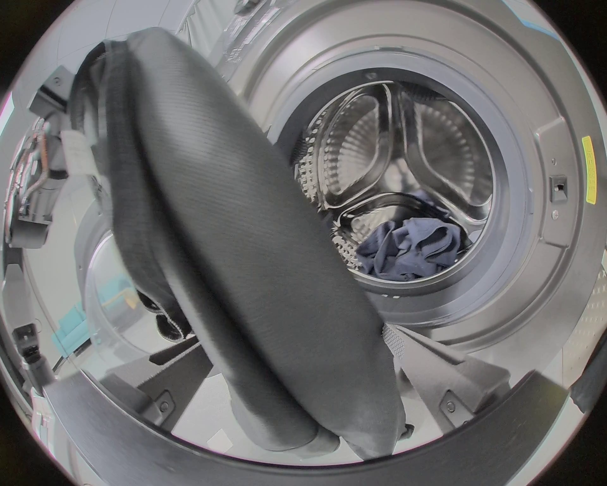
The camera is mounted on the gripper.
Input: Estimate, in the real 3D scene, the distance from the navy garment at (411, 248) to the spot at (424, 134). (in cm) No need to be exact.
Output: About 26 cm
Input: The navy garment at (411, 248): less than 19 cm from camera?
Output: No
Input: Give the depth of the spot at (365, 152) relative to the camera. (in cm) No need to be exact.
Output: About 38 cm
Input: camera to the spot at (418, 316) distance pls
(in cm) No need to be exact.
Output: About 17 cm
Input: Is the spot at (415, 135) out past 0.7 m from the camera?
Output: No
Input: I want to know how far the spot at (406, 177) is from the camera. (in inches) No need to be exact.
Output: About 13 in
